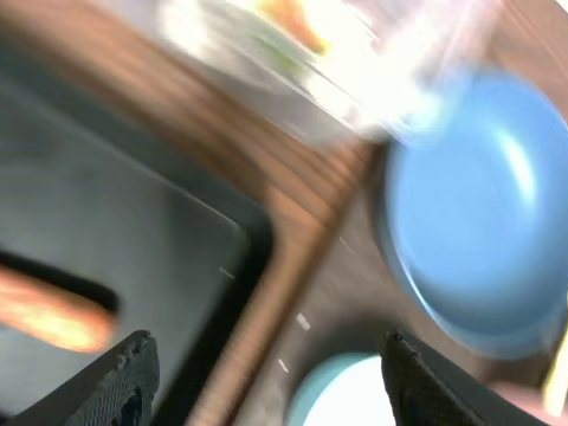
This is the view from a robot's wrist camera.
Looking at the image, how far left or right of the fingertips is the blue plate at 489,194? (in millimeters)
194 millimeters right.
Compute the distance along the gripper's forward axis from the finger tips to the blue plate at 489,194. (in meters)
0.236 meters.
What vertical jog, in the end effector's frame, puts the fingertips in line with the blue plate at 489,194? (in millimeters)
59 millimeters down.
